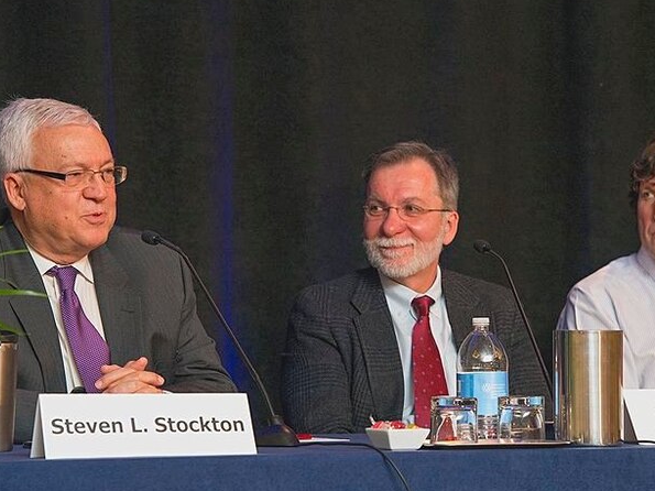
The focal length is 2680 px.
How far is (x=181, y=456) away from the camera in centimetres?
376

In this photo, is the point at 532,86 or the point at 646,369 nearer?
the point at 646,369

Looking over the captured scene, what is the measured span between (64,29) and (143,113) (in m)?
0.36

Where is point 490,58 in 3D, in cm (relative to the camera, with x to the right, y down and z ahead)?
(50, -57, 819)

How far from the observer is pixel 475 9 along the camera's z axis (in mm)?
8147

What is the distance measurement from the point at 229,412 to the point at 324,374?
2.40 metres

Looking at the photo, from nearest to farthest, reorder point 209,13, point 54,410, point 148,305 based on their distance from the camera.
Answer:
point 54,410, point 148,305, point 209,13

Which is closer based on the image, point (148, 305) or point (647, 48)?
point (148, 305)

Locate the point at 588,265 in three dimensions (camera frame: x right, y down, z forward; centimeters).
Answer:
(81, 6, 833)

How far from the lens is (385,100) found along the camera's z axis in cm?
791

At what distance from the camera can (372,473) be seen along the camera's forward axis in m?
3.90

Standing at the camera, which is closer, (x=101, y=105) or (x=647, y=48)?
(x=101, y=105)

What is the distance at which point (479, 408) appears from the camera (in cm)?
476

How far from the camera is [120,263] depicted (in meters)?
6.21

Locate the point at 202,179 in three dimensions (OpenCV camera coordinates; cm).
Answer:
(-35, -18, 745)

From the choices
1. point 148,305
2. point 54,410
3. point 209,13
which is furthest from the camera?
point 209,13

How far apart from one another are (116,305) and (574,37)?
9.30 feet

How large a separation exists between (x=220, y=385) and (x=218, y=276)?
152cm

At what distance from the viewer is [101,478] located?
3606 millimetres

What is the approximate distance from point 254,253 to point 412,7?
3.15 ft

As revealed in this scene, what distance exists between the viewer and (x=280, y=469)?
381cm

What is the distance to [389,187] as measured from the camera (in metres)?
6.89

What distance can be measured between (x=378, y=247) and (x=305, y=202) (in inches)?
36.0
